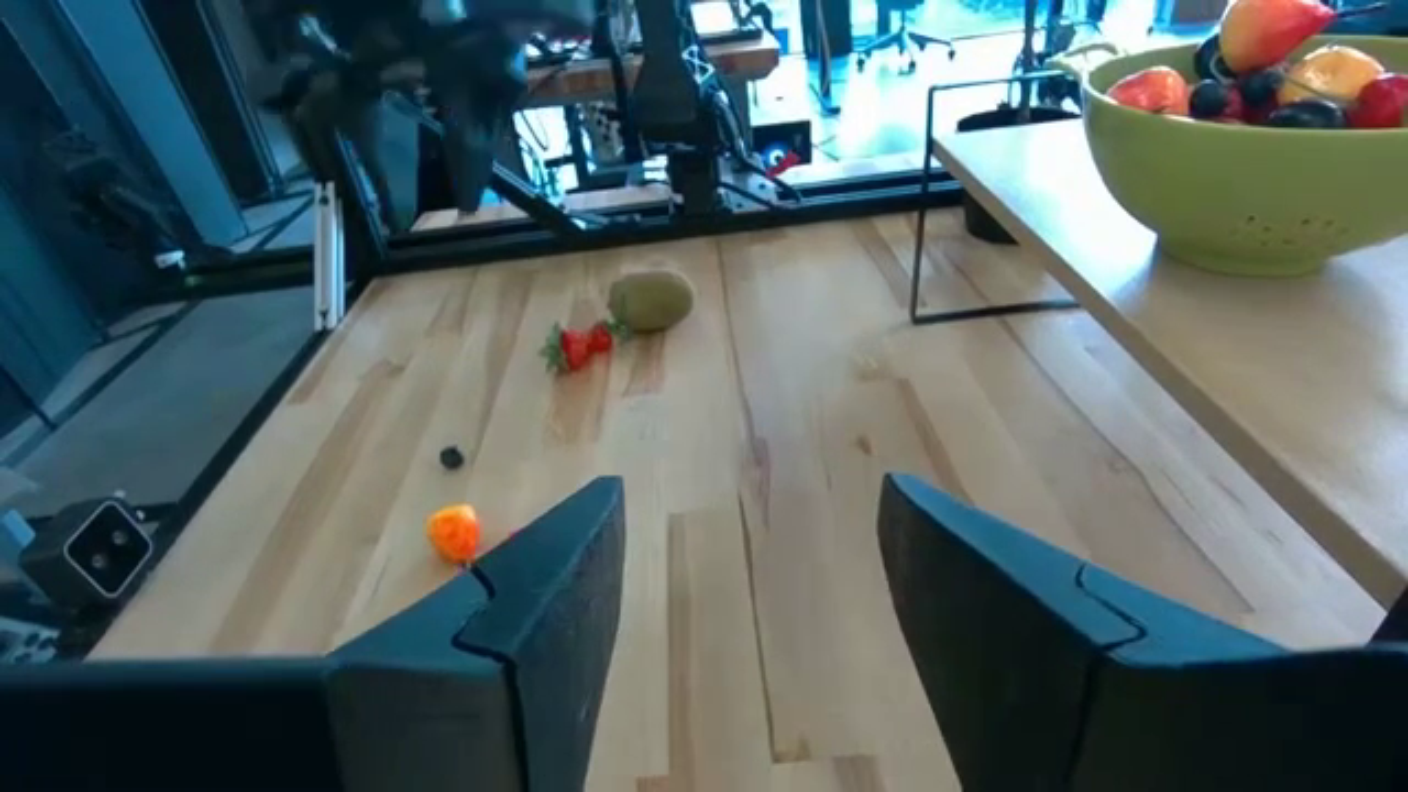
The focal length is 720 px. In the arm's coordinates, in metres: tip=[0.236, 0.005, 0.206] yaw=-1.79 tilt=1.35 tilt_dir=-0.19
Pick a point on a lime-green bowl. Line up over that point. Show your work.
Lime-green bowl: at (1259, 199)
Where the gripper would land: below the picture
Offset right in the picture ~ 0.181 m
Offset up in the picture ~ 0.163 m
Picture right, in the arm's axes = (cos(yaw), sin(yaw)) = (cos(-1.79), sin(-1.79)) = (-0.217, -0.976)
Picture up, in the arm's axes = (-sin(yaw), cos(yaw)) = (0.976, -0.217)
Move = offset right * picture right + offset up * picture up = 0.181 * (-0.217, -0.976) + 0.163 * (0.976, -0.217) = (0.120, -0.212) m
Target = tip + move = (0.236, 0.005) + (0.120, -0.212) = (0.356, -0.207) m
Distance to move = sqrt(0.120**2 + (-0.212)**2) = 0.244 m
Lined up before the move (within 0.02 m)? 0.244 >= 0.02, so no
